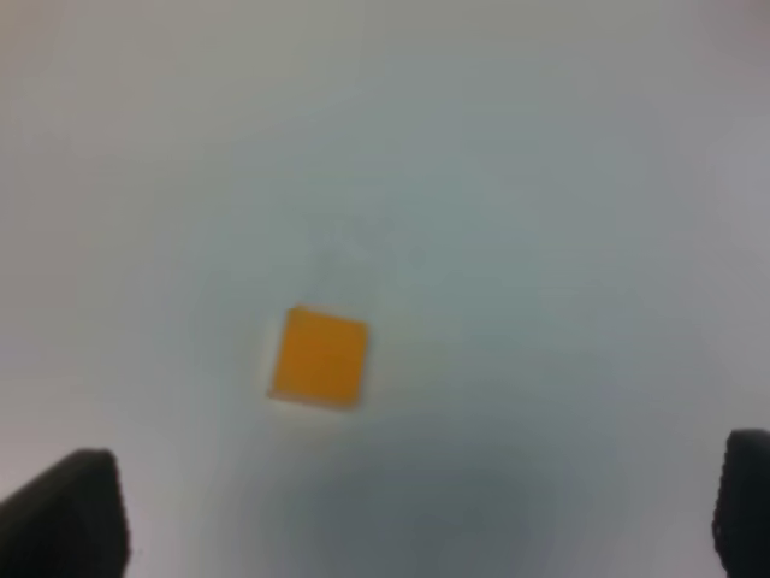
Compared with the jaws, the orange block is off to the left.
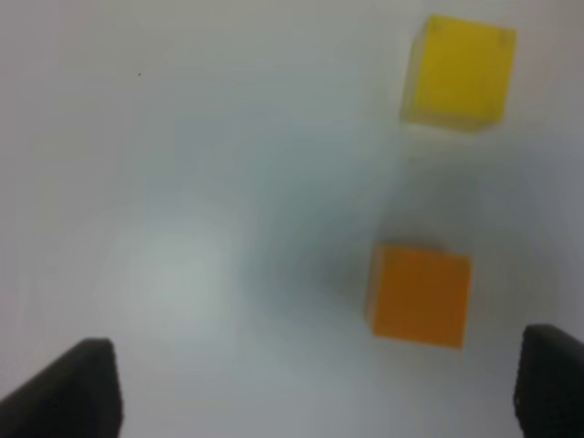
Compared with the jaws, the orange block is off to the right.
